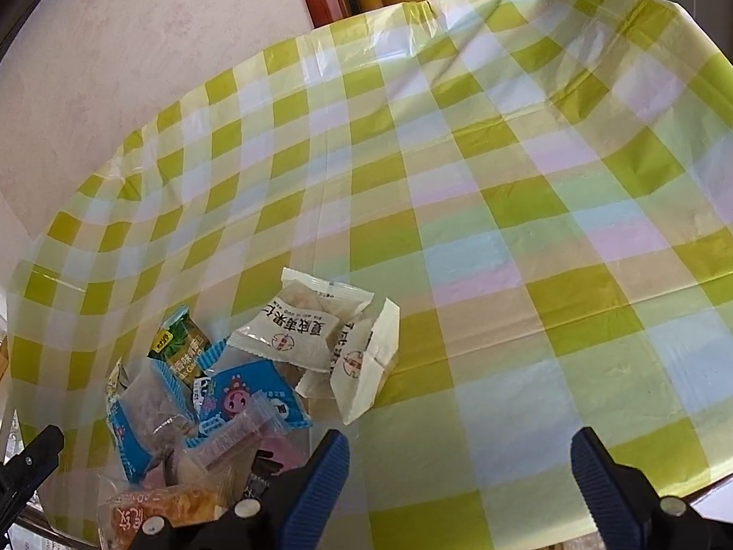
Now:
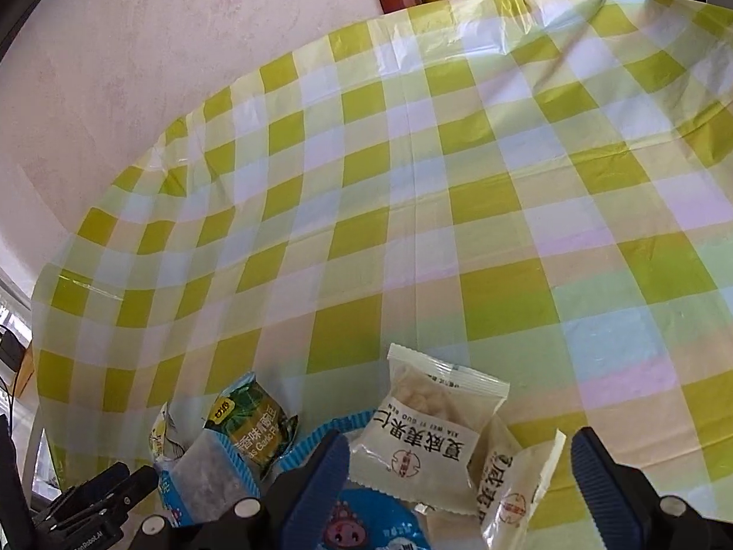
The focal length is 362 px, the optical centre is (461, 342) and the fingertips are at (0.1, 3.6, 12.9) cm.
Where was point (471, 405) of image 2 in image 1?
[339, 305]
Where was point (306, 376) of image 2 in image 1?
[230, 318]
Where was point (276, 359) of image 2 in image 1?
[209, 311]
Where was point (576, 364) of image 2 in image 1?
[432, 276]
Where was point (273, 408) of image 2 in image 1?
[201, 337]
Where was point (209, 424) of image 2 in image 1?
[151, 353]
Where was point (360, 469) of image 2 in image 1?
[246, 343]
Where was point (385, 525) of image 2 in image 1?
[265, 389]
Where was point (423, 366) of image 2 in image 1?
[307, 283]
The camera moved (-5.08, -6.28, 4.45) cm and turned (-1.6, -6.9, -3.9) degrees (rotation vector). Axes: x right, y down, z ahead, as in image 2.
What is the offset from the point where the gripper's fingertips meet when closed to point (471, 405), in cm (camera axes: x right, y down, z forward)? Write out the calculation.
In image 1: (339, 305)
Lens distortion: small
With the camera's turn undone = (339, 305) rotated by (1.6, 6.9, 3.9) degrees = (389, 290)
Parallax in y = 290 - 405 = -115 px
Pixels from centre = 290 - 342 = -52 px
Depth = (focal length × move down - pixels from centre × move ahead) / parallax = (362 × (-6.28) - (-52) × 4.45) / (-115) = (-2273.36 - (-231.4)) / (-115) = -2041.96 / (-115) = 17.8 cm
Right of the camera = (x - centre x) × depth / focal length = (471 - 461) × 17.8 / 362 = 0.5 cm
Down from the camera = (y - centre y) × depth / focal length = (405 - 342) × 17.8 / 362 = 3.1 cm
From the fingertips = (right, down, depth) - fingertips = (0.5, 3.1, 17.8) - (0.1, 3.6, 12.9) = (0.4, -0.5, 4.9) cm
Between the fingers? no
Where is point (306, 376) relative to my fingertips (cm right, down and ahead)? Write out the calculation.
In image 1: (230, 318)
Lens distortion: too large to triangulate
Depth by eye ≈ 23.1 cm
Right of the camera ≈ -10.6 cm
Down from the camera ≈ 2.3 cm
From the fingertips = (right, down, depth) - fingertips = (-10.6, 2.3, 23.1) - (0.1, 3.6, 12.9) = (-10.7, -1.3, 10.2) cm
Between the fingers? no
